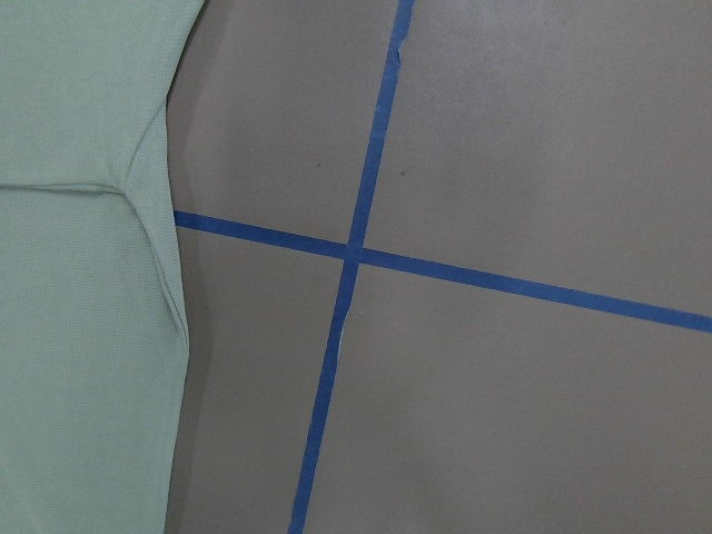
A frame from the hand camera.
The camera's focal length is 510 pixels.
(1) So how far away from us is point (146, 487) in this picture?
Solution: 34.0cm
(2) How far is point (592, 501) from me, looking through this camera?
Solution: 33.2cm
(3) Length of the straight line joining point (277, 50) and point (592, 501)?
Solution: 35.6cm
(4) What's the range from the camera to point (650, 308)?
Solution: 32.7cm
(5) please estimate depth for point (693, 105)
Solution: 32.3cm
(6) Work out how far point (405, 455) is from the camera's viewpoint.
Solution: 33.7cm
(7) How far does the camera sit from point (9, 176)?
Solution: 33.9cm
